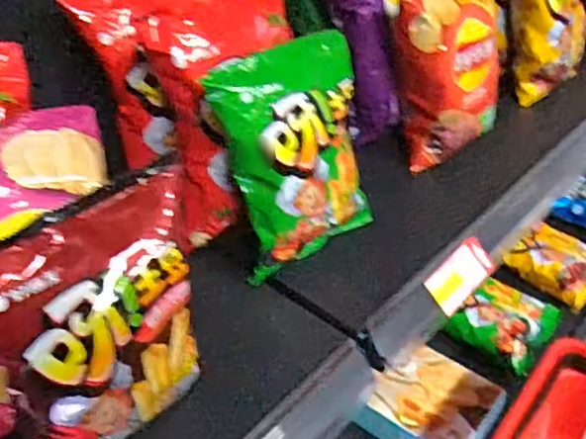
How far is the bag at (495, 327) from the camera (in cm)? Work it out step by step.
Endpoints: (467, 299), (544, 346)
Actual size ~ 13.6 cm
Apparent size = sqrt((544 - 467)**2 + (346 - 299)**2) = 90 px
Focal length ~ 620 px
Depth = focal length * actual size / apparent size = 620 * 13.6 / 90 = 93.7 cm
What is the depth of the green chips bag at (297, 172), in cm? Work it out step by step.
Endpoints: (268, 49), (315, 252)
Actual size ~ 18.7 cm
Apparent size = sqrt((315 - 268)**2 + (252 - 49)**2) = 208 px
Depth = focal length * actual size / apparent size = 620 * 18.7 / 208 = 55.7 cm
